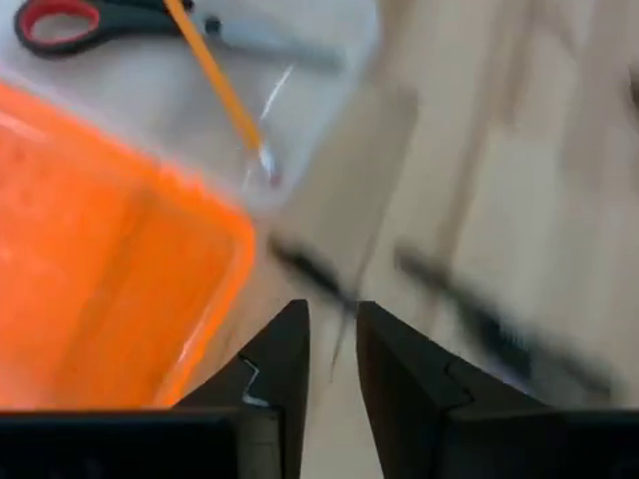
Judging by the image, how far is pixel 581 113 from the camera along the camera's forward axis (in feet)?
0.907

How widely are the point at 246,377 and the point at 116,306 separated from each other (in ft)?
0.653

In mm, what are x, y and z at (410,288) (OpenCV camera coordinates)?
(51, 28, 248)

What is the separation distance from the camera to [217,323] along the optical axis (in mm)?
240

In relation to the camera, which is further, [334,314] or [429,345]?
[334,314]

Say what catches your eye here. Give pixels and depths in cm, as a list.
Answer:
- orange lid (24, 253): 23.6 cm

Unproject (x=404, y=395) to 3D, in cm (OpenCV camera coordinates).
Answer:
(1.4, 2.6, 7.1)

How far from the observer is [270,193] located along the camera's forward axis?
26.2cm

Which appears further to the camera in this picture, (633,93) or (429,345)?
(633,93)

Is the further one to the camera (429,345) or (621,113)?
(621,113)

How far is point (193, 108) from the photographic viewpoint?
0.270 metres

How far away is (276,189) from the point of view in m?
0.263

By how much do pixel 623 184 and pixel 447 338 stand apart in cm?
14.4

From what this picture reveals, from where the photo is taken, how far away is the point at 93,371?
0.225m

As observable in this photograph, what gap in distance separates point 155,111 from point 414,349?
245mm

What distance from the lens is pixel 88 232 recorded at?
24.3 cm

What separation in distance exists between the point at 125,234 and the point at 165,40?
133mm

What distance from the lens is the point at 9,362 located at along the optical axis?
0.222 metres
